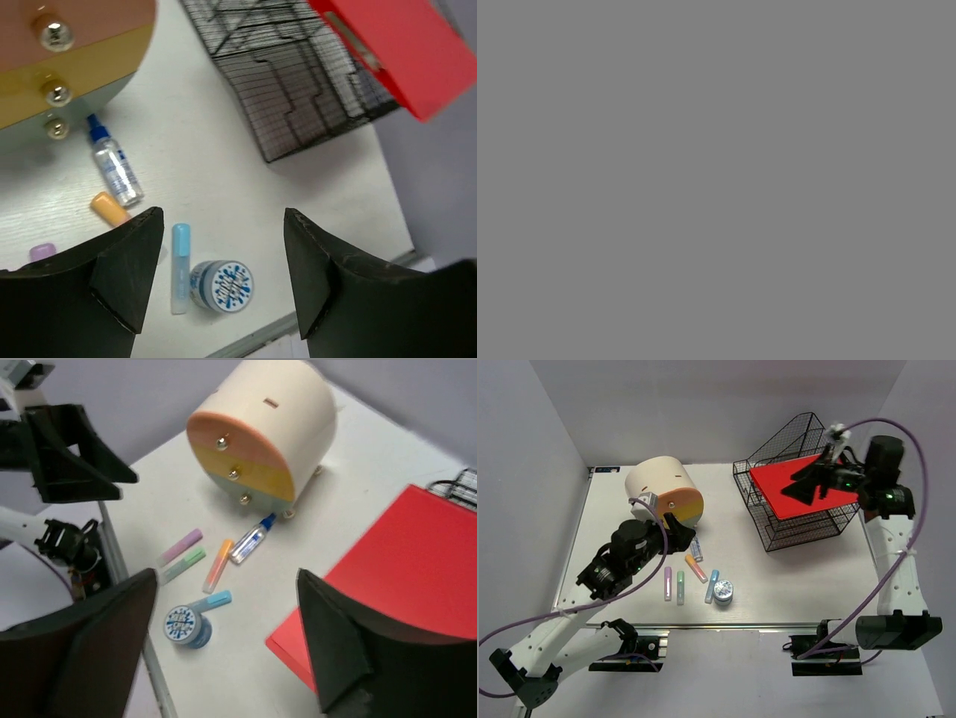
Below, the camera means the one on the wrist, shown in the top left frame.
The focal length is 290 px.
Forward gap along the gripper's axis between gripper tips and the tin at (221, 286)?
4.5cm

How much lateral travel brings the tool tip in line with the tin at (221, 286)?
0.9cm left

